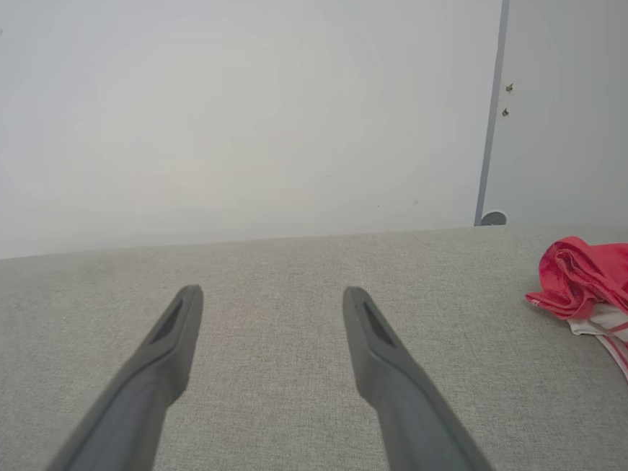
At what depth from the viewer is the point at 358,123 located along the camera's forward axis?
23.63 inches

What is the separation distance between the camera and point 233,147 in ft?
2.05

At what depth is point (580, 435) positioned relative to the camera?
224 mm

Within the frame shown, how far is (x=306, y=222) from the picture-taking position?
695mm

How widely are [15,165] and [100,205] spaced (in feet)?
0.63

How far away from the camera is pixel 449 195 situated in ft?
2.16

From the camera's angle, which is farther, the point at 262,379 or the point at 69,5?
the point at 69,5

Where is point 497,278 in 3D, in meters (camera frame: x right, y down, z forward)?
(0.174, 0.041, 0.363)

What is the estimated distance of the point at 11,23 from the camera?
520mm

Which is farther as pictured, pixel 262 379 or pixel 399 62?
pixel 399 62

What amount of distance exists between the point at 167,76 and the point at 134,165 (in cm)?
18.7

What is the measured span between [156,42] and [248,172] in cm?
26.0

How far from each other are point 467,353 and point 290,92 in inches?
18.18

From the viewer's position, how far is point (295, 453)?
22.1 cm

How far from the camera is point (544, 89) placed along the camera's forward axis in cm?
57.2

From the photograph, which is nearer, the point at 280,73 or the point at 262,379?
the point at 262,379

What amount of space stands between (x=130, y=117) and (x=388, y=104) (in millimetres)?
447

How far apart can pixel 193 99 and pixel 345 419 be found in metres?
0.54

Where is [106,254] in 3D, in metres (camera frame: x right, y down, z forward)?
(-0.312, 0.029, 0.498)

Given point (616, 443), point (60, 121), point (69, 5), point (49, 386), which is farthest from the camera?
point (60, 121)

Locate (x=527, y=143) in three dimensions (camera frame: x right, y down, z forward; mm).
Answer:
(342, -148, 615)

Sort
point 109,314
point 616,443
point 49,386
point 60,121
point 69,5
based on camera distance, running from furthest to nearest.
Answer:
point 60,121, point 69,5, point 109,314, point 49,386, point 616,443

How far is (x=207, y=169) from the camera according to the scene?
64.6 cm
